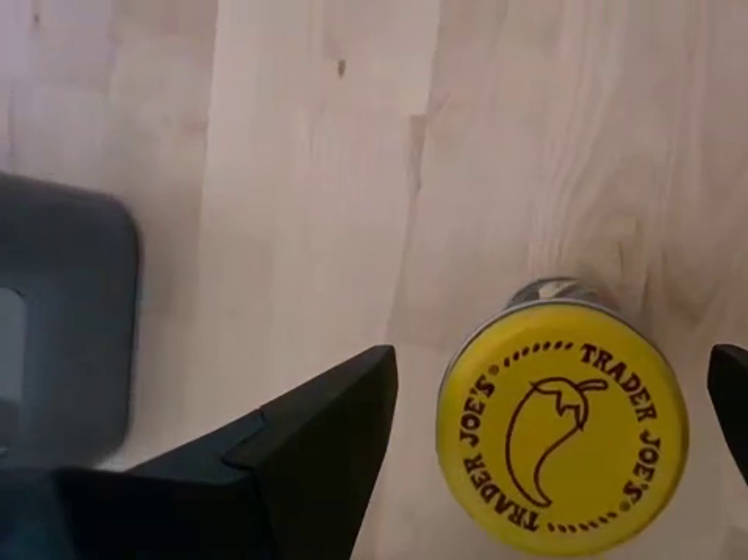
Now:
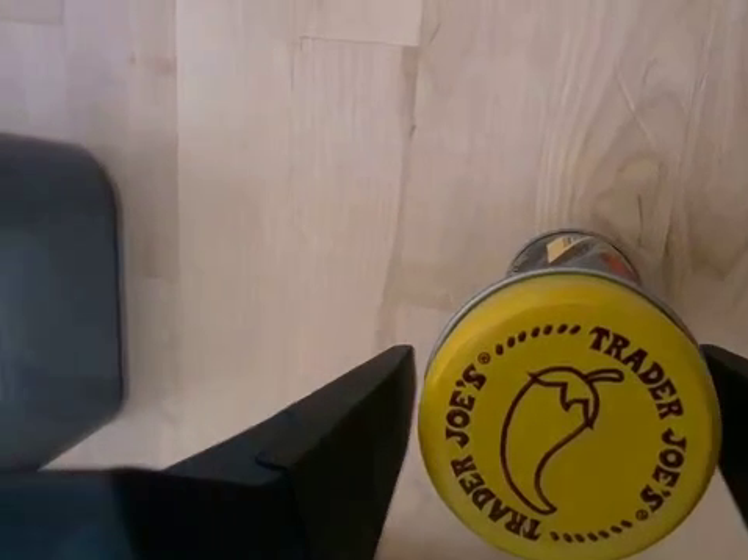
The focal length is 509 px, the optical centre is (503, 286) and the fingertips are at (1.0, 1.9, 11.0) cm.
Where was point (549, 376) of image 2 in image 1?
[547, 385]
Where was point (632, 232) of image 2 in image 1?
[614, 279]
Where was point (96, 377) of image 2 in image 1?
[102, 411]
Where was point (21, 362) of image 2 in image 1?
[33, 397]
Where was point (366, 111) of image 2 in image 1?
[378, 170]
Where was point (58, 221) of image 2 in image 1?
[87, 260]
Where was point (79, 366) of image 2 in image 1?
[89, 399]
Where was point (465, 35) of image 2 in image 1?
[468, 107]
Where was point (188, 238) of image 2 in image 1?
[205, 279]
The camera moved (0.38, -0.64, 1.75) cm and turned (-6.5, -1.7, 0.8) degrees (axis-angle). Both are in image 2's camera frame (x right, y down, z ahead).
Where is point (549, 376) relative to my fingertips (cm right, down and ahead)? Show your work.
Match in image 1: (547, 385)
Lens distortion: small
Corrected for the turn = (547, 385) rotated by (6.5, 1.7, -0.8) degrees = (562, 326)
Parallax in y = 326 − 376 = -50 px
Pixels from centre = 326 − 286 = 40 px
Depth = (focal length × move down − pixels from centre × move ahead) ÷ parallax = (509 × (-0.64) − 40 × 1.75) ÷ (-50) = (-325.76 − 70) ÷ (-50) = -395.76 ÷ (-50) = 7.9 cm
Right of the camera = (x − centre x) × depth ÷ focal length = (549 − 503) × 7.9 ÷ 509 = 0.7 cm
Down from the camera = (y − centre y) × depth ÷ focal length = (376 − 286) × 7.9 ÷ 509 = 1.4 cm
From the fingertips = (right, down, depth) − fingertips = (0.7, 1.4, 7.9) − (1.0, 1.9, 11.0) = (-0.3, -0.5, -3.1) cm
Would closing now pinch that exact spot? maybe
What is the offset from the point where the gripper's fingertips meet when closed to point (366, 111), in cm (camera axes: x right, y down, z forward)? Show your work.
Match in image 1: (378, 170)
Lens distortion: small
Corrected for the turn = (378, 170) rotated by (6.5, 1.7, -0.8) degrees = (388, 110)
Parallax in x = 388 − 366 = 22 px
Pixels from centre = 388 − 503 = -115 px
Depth = (focal length × move right − pixels from centre × move ahead) ÷ parallax = (509 × 0.38 − (-115) × 1.75) ÷ 22 = (193.42 − (-201.25)) ÷ 22 = 394.67 ÷ 22 = 17.9 cm
Right of the camera = (x − centre x) × depth ÷ focal length = (366 − 503) × 17.9 ÷ 509 = -4.8 cm
Down from the camera = (y − centre y) × depth ÷ focal length = (111 − 286) × 17.9 ÷ 509 = -6.2 cm
From the fingertips = (right, down, depth) − fingertips = (-4.8, -6.2, 17.9) − (1.0, 1.9, 11.0) = (-5.8, -8.1, 6.9) cm
Would closing now pinch that exact spot? no
